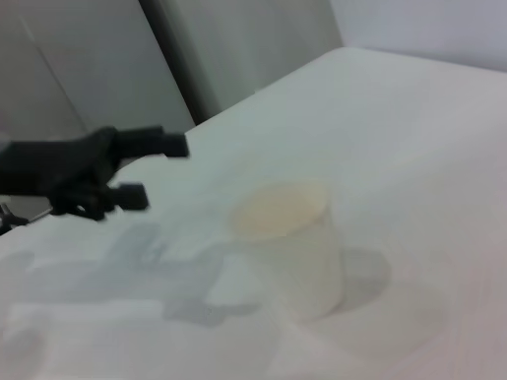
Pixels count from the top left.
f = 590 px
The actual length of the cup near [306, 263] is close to 100 mm.
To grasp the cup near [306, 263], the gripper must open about 63 mm.
